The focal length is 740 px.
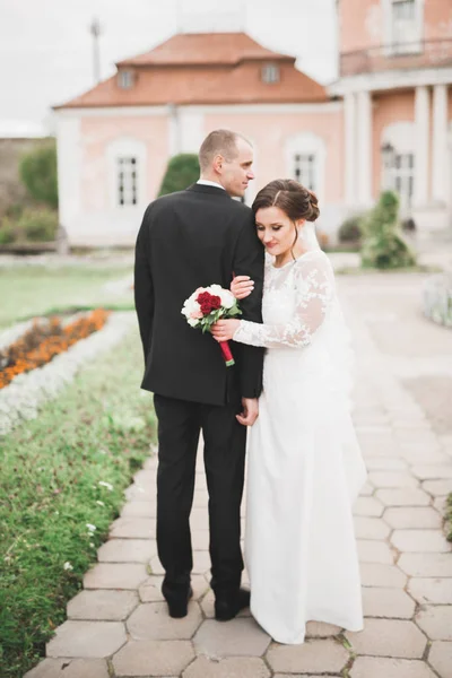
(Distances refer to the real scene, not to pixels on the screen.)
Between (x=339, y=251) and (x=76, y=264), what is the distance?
8.17 m

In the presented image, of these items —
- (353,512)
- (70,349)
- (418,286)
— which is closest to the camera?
(353,512)

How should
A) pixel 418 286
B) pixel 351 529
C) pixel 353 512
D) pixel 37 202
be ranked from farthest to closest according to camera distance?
pixel 37 202 > pixel 418 286 > pixel 353 512 > pixel 351 529

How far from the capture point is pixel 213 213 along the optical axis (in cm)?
294

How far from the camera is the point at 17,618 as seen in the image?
3096 mm

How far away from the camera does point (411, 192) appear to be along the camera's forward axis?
995 inches

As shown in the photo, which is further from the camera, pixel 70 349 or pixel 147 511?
pixel 70 349

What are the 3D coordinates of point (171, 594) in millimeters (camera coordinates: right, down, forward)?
(-240, 1119, 3229)

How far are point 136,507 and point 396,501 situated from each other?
155 centimetres

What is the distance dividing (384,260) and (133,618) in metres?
15.3

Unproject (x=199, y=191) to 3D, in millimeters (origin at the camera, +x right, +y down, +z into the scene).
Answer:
(-108, -597, 2992)

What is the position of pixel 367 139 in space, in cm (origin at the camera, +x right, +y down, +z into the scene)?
(475, -668, 2475)

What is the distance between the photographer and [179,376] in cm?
305

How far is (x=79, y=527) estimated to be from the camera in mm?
3818

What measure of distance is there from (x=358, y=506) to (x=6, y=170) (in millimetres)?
34354

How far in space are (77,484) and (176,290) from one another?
71.2 inches

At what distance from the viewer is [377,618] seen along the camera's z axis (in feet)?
10.5

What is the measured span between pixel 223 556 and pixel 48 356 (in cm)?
497

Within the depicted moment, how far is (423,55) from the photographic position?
79.8ft

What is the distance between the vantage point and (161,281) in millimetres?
3080

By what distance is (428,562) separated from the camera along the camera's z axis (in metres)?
3.69

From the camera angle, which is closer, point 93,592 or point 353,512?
point 93,592

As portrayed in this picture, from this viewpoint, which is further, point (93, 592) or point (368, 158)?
point (368, 158)
